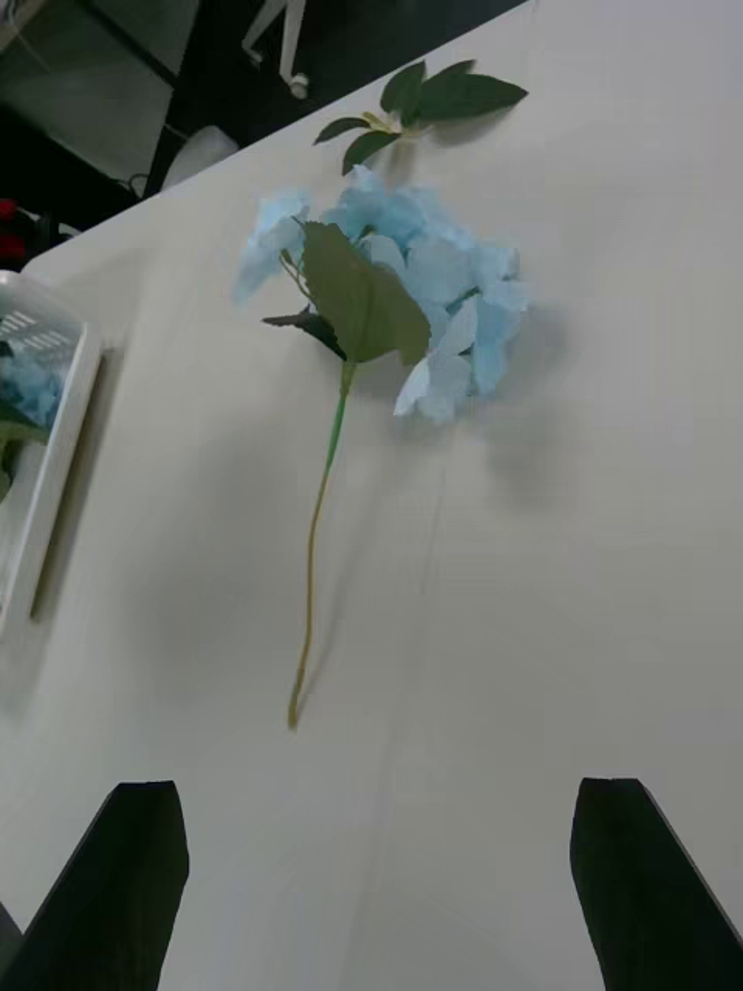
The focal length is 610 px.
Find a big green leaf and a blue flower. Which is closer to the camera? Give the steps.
Big green leaf: at (448, 95), depth ≈ 39.6 cm
Blue flower: at (277, 225), depth ≈ 30.4 cm
Comparison: 30.4 < 39.6
Closer to the camera: blue flower
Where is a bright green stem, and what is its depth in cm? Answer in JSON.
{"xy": [349, 369], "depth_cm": 34.0}
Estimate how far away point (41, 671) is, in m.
0.581
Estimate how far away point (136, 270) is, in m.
0.665
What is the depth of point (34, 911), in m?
0.491
